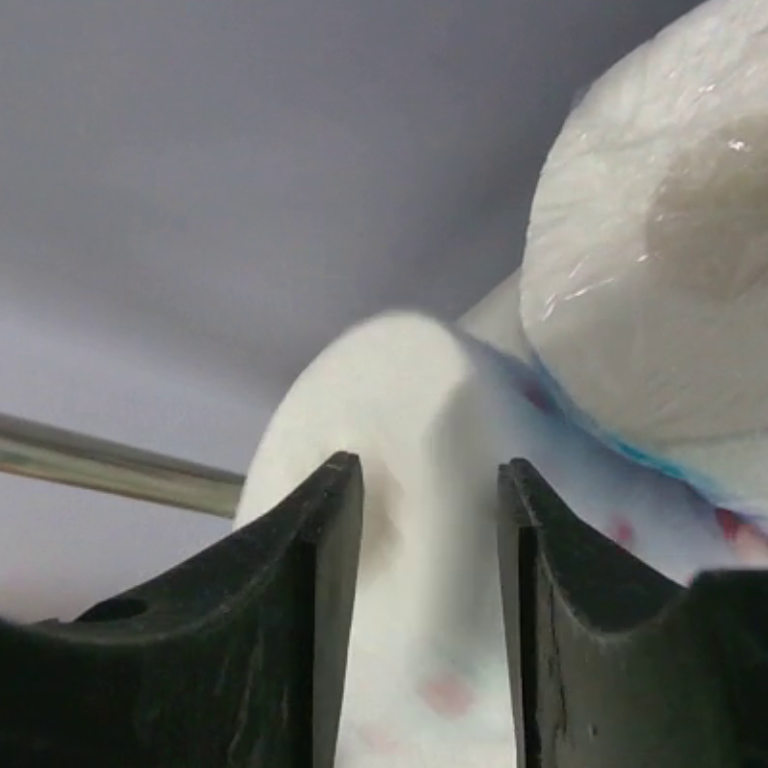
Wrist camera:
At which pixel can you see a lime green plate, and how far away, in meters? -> I can't find the lime green plate in this picture.
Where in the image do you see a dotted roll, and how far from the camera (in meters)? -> (390,406), 0.19 m
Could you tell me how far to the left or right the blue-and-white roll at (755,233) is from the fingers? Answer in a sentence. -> I'd say 0.06 m right.
